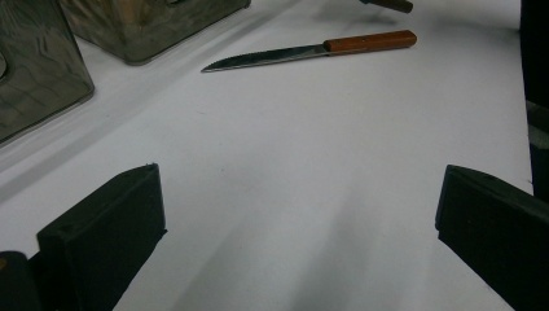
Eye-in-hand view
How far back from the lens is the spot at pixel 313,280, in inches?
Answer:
4.9 in.
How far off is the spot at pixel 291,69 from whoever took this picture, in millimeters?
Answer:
224 mm.
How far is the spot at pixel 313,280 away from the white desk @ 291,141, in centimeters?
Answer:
8.2 cm.
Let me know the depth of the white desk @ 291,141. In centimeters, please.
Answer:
17.5 cm.
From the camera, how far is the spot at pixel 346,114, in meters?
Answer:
0.199 m.
